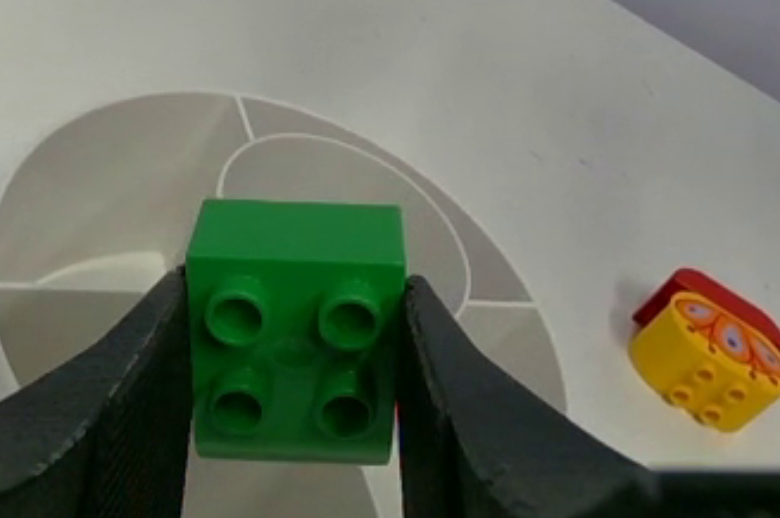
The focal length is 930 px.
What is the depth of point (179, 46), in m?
0.445
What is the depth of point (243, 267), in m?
0.132
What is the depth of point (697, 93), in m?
0.689
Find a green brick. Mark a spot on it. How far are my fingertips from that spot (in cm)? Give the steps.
Where the fingertips would meet: at (297, 292), depth ≈ 14.9 cm
Green brick: at (293, 329), depth ≈ 13.5 cm
Forward = object depth - fingertip depth = 13.5 - 14.9 = -1.4 cm
Right of the fingertips ≈ 0.0 cm
Down from the fingertips ≈ 0.4 cm
Distance = sqrt(forward^2 + right^2 + down^2) = sqrt((-1.4)^2 + 0.0^2 + 0.4^2) = 1.5 cm
